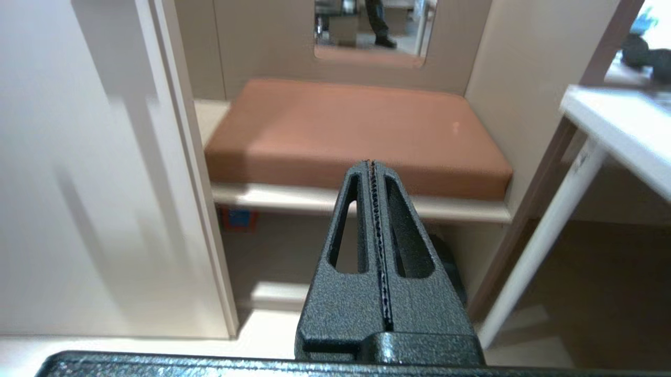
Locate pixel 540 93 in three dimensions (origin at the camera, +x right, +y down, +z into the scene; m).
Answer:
(0.407, -0.190, 0.675)

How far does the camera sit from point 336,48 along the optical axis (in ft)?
3.396

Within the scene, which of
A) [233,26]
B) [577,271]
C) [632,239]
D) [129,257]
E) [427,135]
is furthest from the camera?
[632,239]

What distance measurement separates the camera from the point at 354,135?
0.816m

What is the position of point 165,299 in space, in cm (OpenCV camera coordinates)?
(-41.2, 26.6, 80.6)

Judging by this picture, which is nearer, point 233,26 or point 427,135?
point 427,135

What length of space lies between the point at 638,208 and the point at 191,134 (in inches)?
68.80

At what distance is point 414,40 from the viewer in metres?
1.020

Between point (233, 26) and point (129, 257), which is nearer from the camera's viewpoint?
point (129, 257)

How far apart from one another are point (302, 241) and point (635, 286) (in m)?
1.190

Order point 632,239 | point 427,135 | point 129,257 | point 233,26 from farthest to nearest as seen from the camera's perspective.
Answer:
point 632,239 > point 233,26 > point 427,135 > point 129,257

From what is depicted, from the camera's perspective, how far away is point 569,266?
1.230 meters

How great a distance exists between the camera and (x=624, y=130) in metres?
0.456

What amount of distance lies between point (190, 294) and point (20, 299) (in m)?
0.405

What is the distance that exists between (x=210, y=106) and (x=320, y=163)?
56.5cm

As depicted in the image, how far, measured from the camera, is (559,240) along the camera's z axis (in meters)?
1.318

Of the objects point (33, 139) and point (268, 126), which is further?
point (268, 126)

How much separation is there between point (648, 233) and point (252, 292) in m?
1.608

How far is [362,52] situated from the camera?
3.421 ft

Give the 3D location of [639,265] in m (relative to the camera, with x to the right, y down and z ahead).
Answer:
(1.139, 0.288, 1.266)

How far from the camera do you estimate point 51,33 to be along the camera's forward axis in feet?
1.483

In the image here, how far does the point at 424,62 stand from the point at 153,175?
0.842 meters

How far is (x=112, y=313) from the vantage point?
837 millimetres
